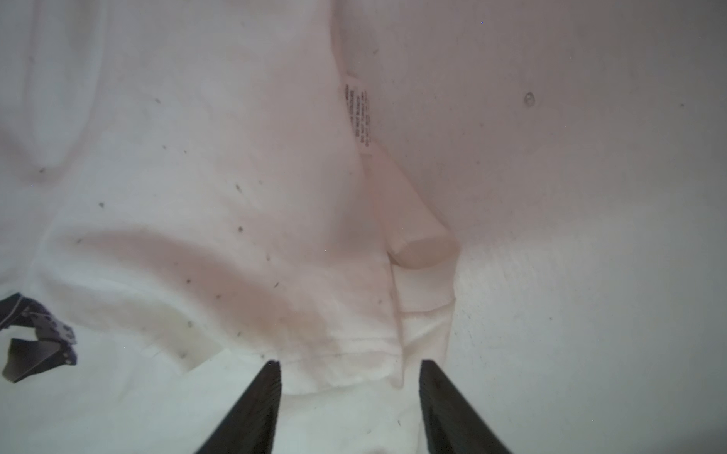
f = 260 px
**what depth is point (494, 64) at
I need it in mm.**
121

**How far does point (223, 142) lie from the point of view of this shot, in mm?**
114

**Point (585, 313) — depth, in mm?**
144

**Depth reading at point (134, 237), in mm?**
122

